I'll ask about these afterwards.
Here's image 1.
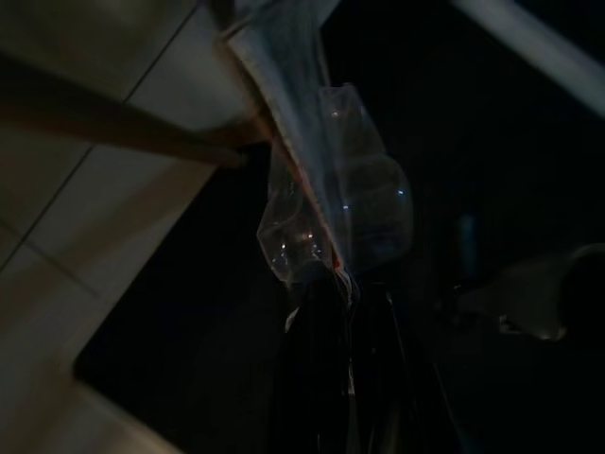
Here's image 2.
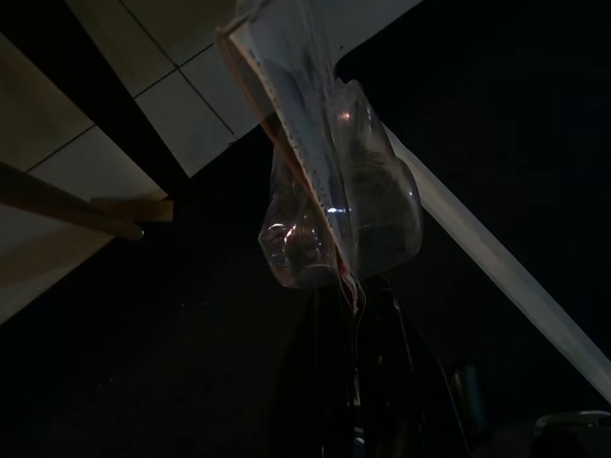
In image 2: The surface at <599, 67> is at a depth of 33.6 inches.
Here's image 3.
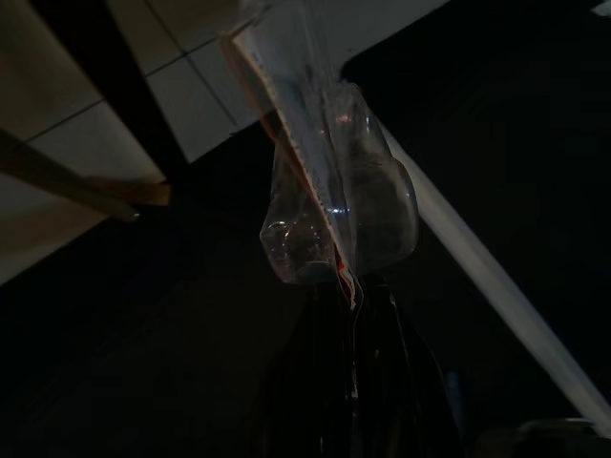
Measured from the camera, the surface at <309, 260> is 4.2 inches away.
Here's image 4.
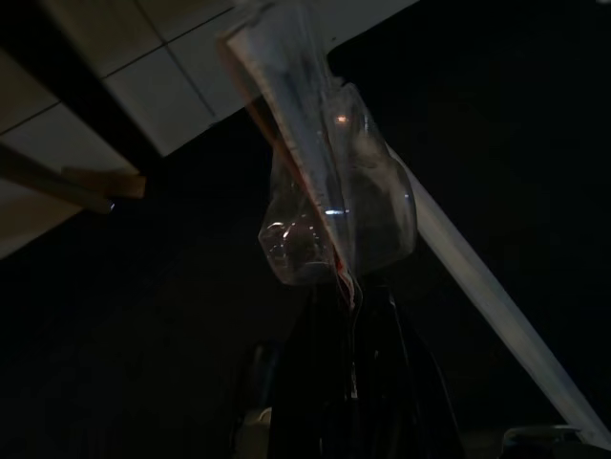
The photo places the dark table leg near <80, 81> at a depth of 15.7 inches.
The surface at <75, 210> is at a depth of 25.5 inches.
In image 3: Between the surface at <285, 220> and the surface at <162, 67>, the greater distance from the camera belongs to the surface at <162, 67>.
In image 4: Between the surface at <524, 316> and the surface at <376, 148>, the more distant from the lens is the surface at <524, 316>.
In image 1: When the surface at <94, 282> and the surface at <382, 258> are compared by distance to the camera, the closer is the surface at <382, 258>.
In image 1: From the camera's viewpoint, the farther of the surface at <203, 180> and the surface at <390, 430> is the surface at <203, 180>.
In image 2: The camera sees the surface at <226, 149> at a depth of 28.9 inches.
